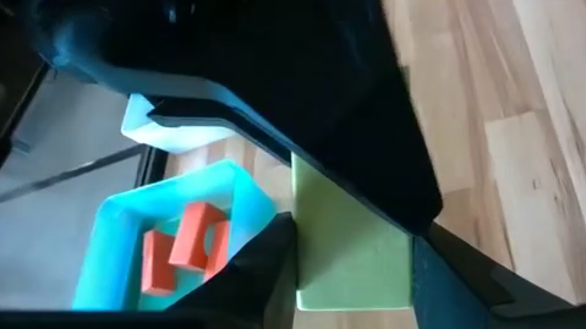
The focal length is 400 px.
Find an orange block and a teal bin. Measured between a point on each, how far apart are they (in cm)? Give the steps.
Orange block: at (159, 280), depth ≈ 38.0 cm
Teal bin: at (143, 209), depth ≈ 41.7 cm
Offset in the image plane ≈ 7.1 cm
Depth offset = 41.7 - 38.0 = 3.7 cm
Total distance = √(offset in the image plane² + depth offset²) = √(7.1² + 3.7²) = 8.0 cm
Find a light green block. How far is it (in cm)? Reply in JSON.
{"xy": [355, 247], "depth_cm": 9.6}
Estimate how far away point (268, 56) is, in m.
0.080
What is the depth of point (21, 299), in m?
2.212
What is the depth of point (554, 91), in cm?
28.4
